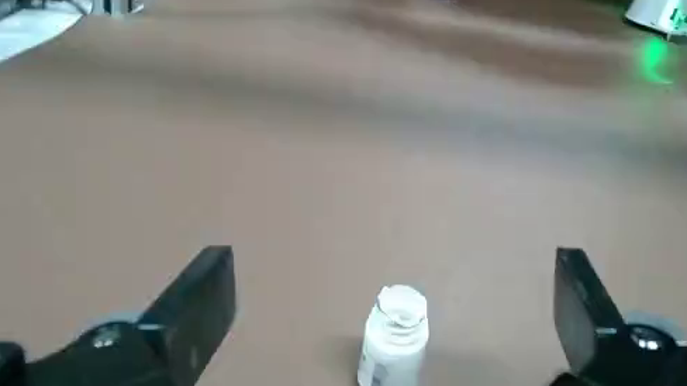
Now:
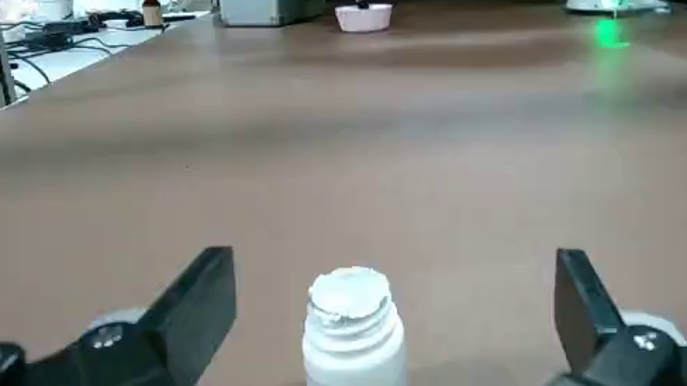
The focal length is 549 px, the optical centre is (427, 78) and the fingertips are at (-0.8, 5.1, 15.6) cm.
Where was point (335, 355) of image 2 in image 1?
[385, 342]
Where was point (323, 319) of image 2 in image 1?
[383, 318]
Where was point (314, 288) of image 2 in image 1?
[381, 295]
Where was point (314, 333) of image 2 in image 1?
[375, 324]
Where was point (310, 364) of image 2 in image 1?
[368, 341]
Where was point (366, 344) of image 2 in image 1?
[406, 341]
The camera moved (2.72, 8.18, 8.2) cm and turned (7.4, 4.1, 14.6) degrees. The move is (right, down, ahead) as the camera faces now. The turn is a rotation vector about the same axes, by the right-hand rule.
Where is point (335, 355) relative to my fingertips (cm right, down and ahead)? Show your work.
In image 1: (385, 342)
Lens distortion: small
With the camera's turn undone = (385, 342) rotated by (-7.4, -4.1, -14.6) degrees = (424, 444)
Parallax in x = 424 - 335 = 89 px
Pixels from centre = 424 - 427 = -3 px
Depth = (focal length × move right - pixels from centre × move ahead) / parallax = (549 × 2.72 - (-3) × 8.2) / 89 = (1493.28 - (-24.6)) / 89 = 1517.88 / 89 = 17.1 cm
Right of the camera = (x - centre x) × depth / focal length = (335 - 427) × 17.1 / 549 = -2.9 cm
Down from the camera = (y - centre y) × depth / focal length = (355 - 78) × 17.1 / 549 = 8.6 cm
Offset = (right, down, depth) - fingertips = (-2.9, 8.6, 17.1) - (-0.8, 5.1, 15.6) = (-2.1, 3.5, 1.5) cm
Would the fingertips close on that exact spot? no
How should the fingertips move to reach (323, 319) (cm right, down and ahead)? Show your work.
In image 1: (383, 318)
Lens distortion: small
With the camera's turn undone = (383, 318) rotated by (-7.4, -4.1, -14.6) degrees = (415, 418)
Parallax in y = 418 - 319 = 99 px
Pixels from centre = 418 - 78 = 340 px
Depth = (focal length × move down - pixels from centre × move ahead) / parallax = (549 × 8.18 - 340 × 8.2) / 99 = (4490.82 - 2788) / 99 = 1702.82 / 99 = 17.2 cm
Right of the camera = (x - centre x) × depth / focal length = (323 - 427) × 17.2 / 549 = -3.3 cm
Down from the camera = (y - centre y) × depth / focal length = (319 - 78) × 17.2 / 549 = 7.6 cm
Offset = (right, down, depth) - fingertips = (-3.3, 7.6, 17.2) - (-0.8, 5.1, 15.6) = (-2.5, 2.5, 1.6) cm
Would the fingertips close on that exact spot? no
